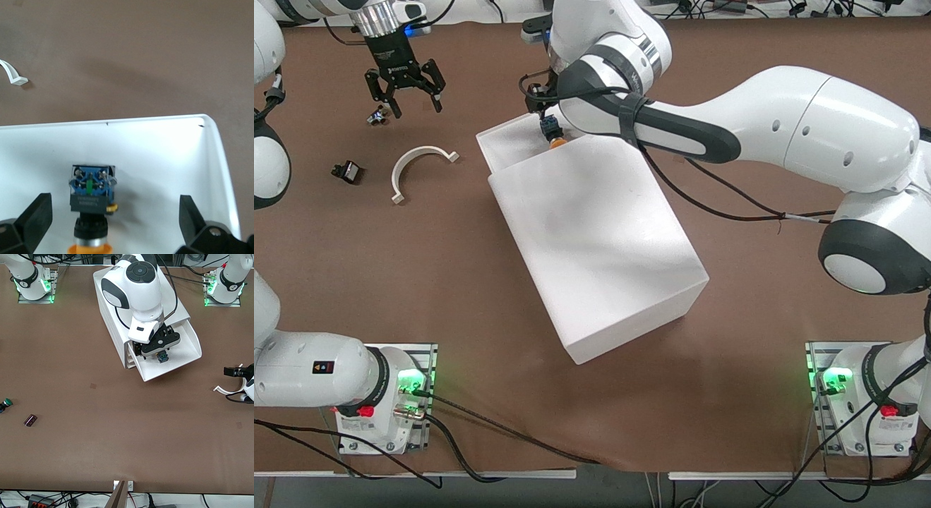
**Question:** Distance of the button located at column 90, row 191 from the lens?
[A] 338 millimeters
[B] 105 millimeters
[C] 188 millimeters
[D] 608 millimeters
**Answer:** C

**Question:** Is the button located at column 90, row 191 on the gripper's line, within 10 millimeters?
[A] Yes
[B] No
**Answer:** B

